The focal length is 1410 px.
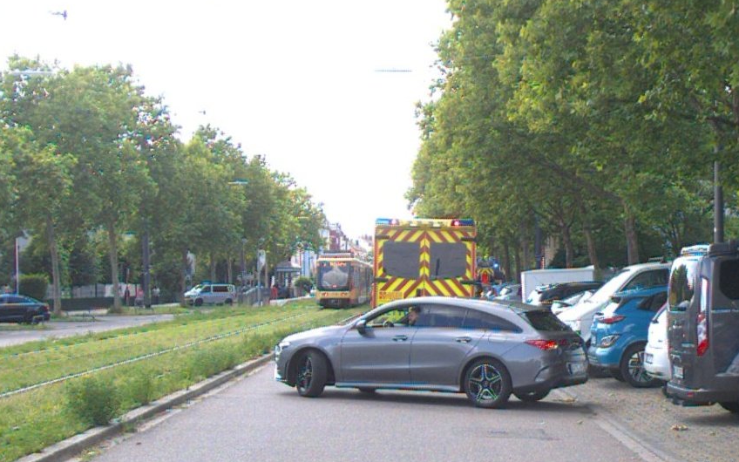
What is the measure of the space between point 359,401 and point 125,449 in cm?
650

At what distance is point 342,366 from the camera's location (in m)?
20.0

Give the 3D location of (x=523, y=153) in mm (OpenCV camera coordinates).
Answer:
(6330, -3033, 57657)

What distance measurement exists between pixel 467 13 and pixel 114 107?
57655mm

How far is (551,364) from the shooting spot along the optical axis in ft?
61.1

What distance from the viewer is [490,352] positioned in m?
18.9

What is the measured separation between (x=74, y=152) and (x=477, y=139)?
24.5m

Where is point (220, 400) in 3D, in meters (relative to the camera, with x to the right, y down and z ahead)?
(-1.99, 2.18, 19.14)

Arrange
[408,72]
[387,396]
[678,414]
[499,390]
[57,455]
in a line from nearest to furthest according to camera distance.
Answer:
[57,455], [678,414], [499,390], [387,396], [408,72]

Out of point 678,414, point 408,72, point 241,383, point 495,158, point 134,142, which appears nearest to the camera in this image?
point 678,414

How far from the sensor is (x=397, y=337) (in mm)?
19607

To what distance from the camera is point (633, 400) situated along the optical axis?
19.7m

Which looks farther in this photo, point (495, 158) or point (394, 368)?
point (495, 158)

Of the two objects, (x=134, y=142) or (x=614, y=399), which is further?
(x=134, y=142)

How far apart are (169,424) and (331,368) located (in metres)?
4.99

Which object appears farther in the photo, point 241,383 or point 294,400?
point 241,383

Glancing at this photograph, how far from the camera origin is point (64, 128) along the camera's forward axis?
73455mm

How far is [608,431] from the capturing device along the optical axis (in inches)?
624

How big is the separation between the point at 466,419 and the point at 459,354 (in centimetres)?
228

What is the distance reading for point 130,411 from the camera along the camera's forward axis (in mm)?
16312

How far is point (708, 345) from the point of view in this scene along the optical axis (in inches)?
627

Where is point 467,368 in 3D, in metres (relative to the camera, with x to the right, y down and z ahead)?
(1.34, 1.79, 19.16)

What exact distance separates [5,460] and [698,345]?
8.06 metres
